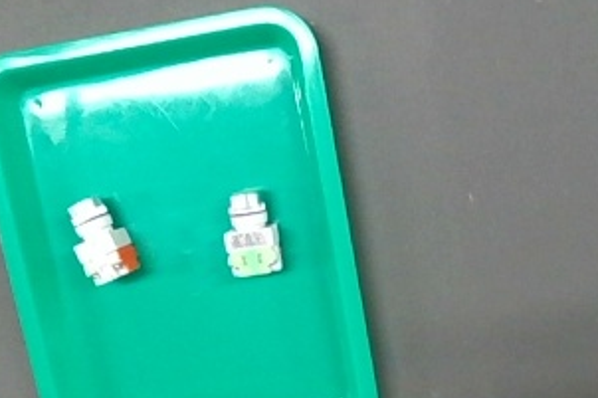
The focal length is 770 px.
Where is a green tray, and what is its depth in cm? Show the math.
Position in the image: (181, 361)
Opposite edges: (10, 277), (345, 216)
Span in the image = sqrt((345 - 10)^2 + (277 - 216)^2) = 341 px
Actual span ≈ 26.1 cm
Depth = focal length * actual span / span in the image = 770 * 26.1 / 341 = 58.9 cm
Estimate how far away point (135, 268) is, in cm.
59.1
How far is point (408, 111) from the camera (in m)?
0.579
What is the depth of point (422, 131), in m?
0.581
